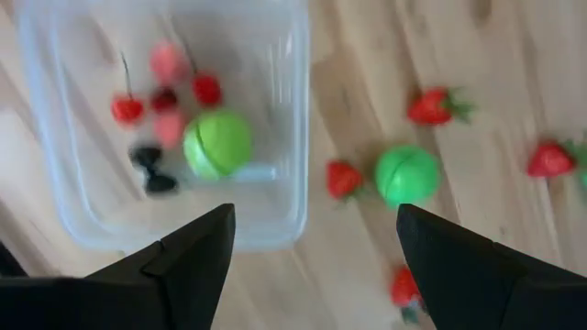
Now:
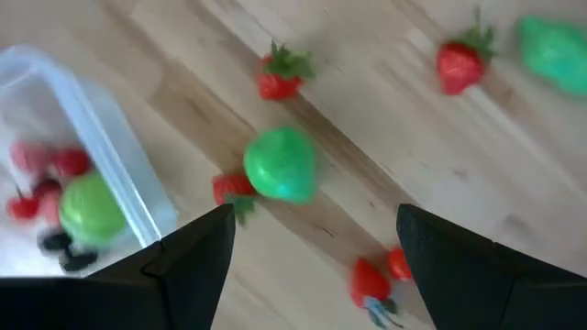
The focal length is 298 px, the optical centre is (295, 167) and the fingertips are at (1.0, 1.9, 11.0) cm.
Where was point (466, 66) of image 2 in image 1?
[561, 166]
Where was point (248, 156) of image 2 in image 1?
[390, 161]
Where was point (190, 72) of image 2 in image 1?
[357, 63]
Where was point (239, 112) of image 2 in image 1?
[379, 116]
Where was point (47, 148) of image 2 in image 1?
[192, 67]
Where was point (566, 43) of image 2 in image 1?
out of view
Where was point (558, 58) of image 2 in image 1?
out of view
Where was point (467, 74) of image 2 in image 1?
[558, 171]
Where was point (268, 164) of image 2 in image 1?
[408, 175]
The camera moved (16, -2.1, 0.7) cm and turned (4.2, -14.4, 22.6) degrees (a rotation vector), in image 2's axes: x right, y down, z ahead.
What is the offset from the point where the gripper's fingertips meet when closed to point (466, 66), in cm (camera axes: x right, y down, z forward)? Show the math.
In image 1: (561, 166)
Lens distortion: small
With the camera's turn undone = (561, 166) rotated by (-4.2, 14.4, -22.6) degrees = (706, 39)
Disparity in x = 706 - 466 = 240 px
Pixels from centre = 706 - 295 = 411 px
Depth = (focal length · move right - pixels from centre · move ahead) / disparity = (298 · 16 - 411 · 0.7) / 240 = (4768 - 287.7) / 240 = 4480.3 / 240 = 18.7 cm
Right of the camera ≈ 10.8 cm
Down from the camera ≈ -6.5 cm
From the fingertips = (right, down, depth) - fingertips = (10.8, -6.5, 18.7) - (1.0, 1.9, 11.0) = (9.8, -8.4, 7.7) cm
Would closing now pinch that exact spot? no
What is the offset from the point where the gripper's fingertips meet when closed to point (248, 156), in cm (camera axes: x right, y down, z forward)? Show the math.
In image 1: (390, 161)
Lens distortion: small
With the camera's turn undone = (390, 161) rotated by (-4.2, 14.4, -22.6) degrees = (472, 127)
Disparity in x = 472 - 248 = 224 px
Pixels from centre = 472 - 295 = 177 px
Depth = (focal length · move right - pixels from centre · move ahead) / disparity = (298 · 16 - 177 · 0.7) / 224 = (4768 - 123.9) / 224 = 4644.1 / 224 = 20.7 cm
Right of the camera = (x - centre x) · depth / focal length = (248 - 295) · 20.7 / 298 = -3.3 cm
Down from the camera = (y - centre y) · depth / focal length = (156 - 167) · 20.7 / 298 = -0.8 cm
From the fingertips = (right, down, depth) - fingertips = (-3.3, -0.8, 20.7) - (1.0, 1.9, 11.0) = (-4.3, -2.7, 9.7) cm
Would closing now pinch that exact spot? no
